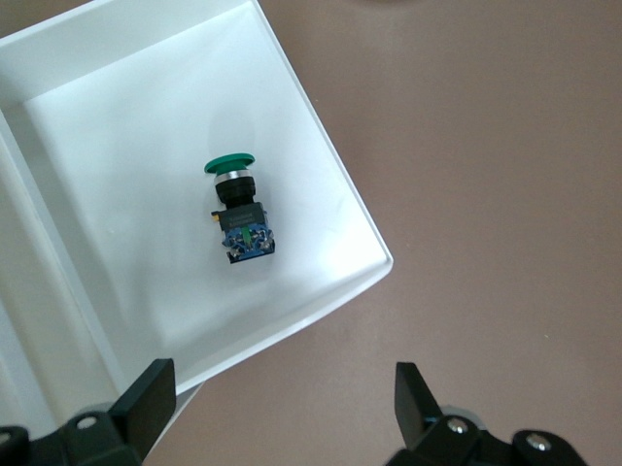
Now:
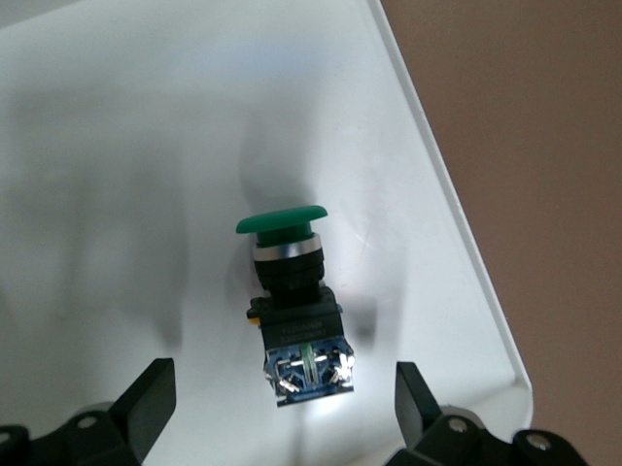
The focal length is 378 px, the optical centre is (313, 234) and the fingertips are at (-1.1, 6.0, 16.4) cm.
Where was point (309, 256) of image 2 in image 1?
[244, 178]
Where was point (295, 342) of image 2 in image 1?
[238, 225]
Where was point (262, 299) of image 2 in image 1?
[222, 210]
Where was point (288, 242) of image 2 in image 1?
[231, 170]
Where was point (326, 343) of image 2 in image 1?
[256, 226]
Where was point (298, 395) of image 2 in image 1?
[242, 256]
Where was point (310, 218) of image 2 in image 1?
[242, 157]
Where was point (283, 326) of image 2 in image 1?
[230, 217]
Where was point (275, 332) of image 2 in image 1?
[226, 220]
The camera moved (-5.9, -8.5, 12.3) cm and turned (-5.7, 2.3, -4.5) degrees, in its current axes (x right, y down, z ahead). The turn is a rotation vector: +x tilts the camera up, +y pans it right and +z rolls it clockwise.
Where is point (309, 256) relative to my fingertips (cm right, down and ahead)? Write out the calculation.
In image 1: (244, 178)
Lens distortion: small
Without the rotation = (244, 178) rotated by (5.7, -2.3, 4.5) degrees = (233, 132)
Shift in y = 132 - 256 = -124 px
Pixels from centre = 132 - 234 = -102 px
Depth = (focal length × move down - pixels from centre × move ahead) / shift = (378 × (-8.5) - (-102) × 12.3) / (-124) = (-3213 - (-1254.6)) / (-124) = -1958.4 / (-124) = 15.8 cm
Right of the camera = (x - centre x) × depth / focal length = (309 - 313) × 15.8 / 378 = -0.2 cm
Down from the camera = (y - centre y) × depth / focal length = (256 - 234) × 15.8 / 378 = 0.9 cm
From the fingertips = (right, down, depth) - fingertips = (-0.2, 0.9, 15.8) - (-1.1, 6.0, 16.4) = (0.9, -5.1, -0.6) cm
Between the fingers? no
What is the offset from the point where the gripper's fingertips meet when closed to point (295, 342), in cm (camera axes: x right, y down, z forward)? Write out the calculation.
In image 1: (238, 225)
Lens distortion: small
Without the rotation = (238, 225) rotated by (5.7, -2.3, 4.5) degrees = (224, 180)
Shift in y = 180 - 342 = -162 px
Pixels from centre = 180 - 234 = -54 px
Depth = (focal length × move down - pixels from centre × move ahead) / shift = (378 × (-8.5) - (-54) × 12.3) / (-162) = (-3213 - (-664.2)) / (-162) = -2548.8 / (-162) = 15.7 cm
Right of the camera = (x - centre x) × depth / focal length = (295 - 313) × 15.7 / 378 = -0.7 cm
Down from the camera = (y - centre y) × depth / focal length = (342 - 234) × 15.7 / 378 = 4.5 cm
From the fingertips = (right, down, depth) - fingertips = (-0.7, 4.5, 15.7) - (-1.1, 6.0, 16.4) = (0.4, -1.5, -0.7) cm
Between the fingers? maybe
